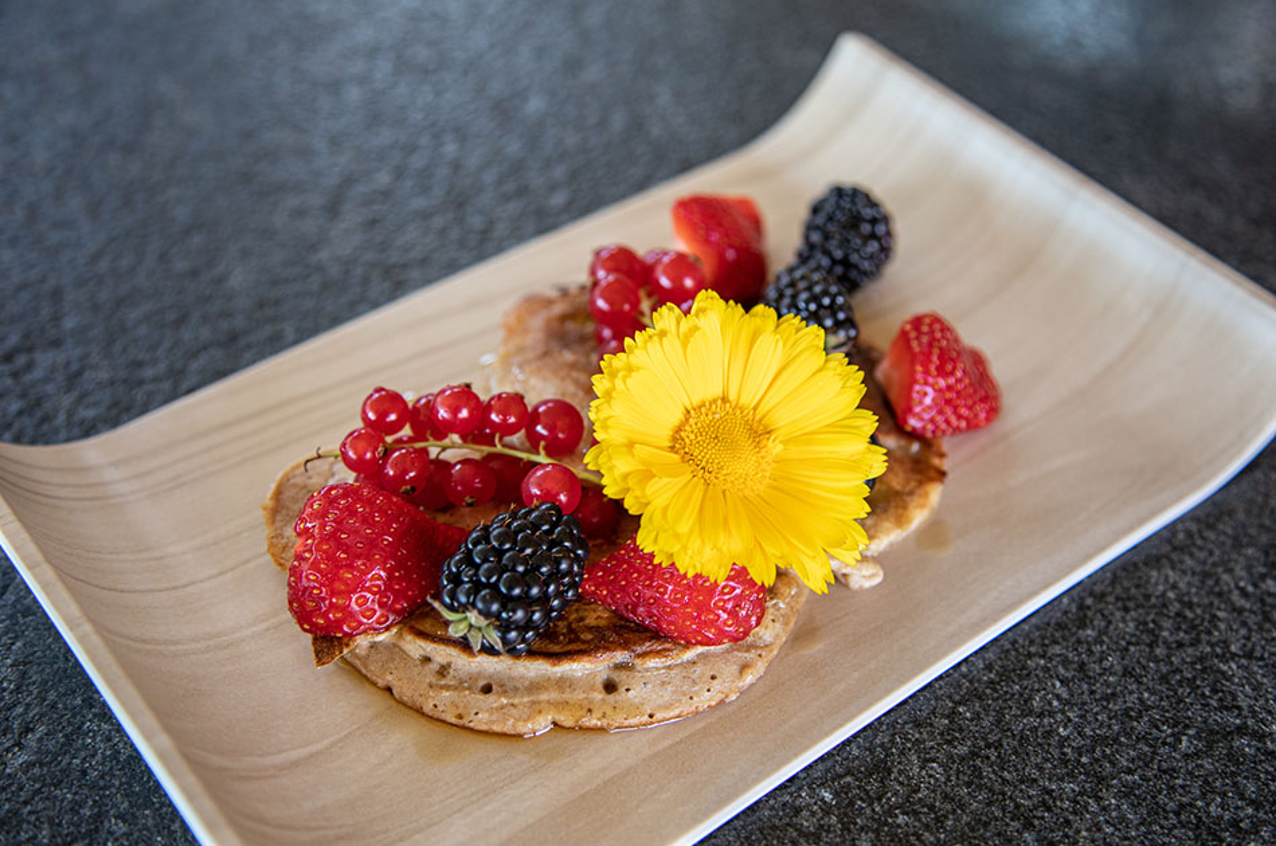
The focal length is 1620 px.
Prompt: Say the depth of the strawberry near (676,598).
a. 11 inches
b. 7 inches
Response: a

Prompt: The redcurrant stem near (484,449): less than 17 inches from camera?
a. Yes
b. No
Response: a

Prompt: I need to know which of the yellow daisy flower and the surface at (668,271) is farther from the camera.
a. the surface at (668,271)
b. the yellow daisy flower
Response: a

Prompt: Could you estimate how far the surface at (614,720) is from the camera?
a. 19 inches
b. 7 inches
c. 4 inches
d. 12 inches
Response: d

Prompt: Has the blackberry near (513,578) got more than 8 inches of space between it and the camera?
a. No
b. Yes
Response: b

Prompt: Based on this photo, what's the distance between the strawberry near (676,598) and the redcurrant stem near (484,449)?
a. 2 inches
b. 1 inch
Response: a

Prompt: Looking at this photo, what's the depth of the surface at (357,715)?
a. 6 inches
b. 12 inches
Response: b

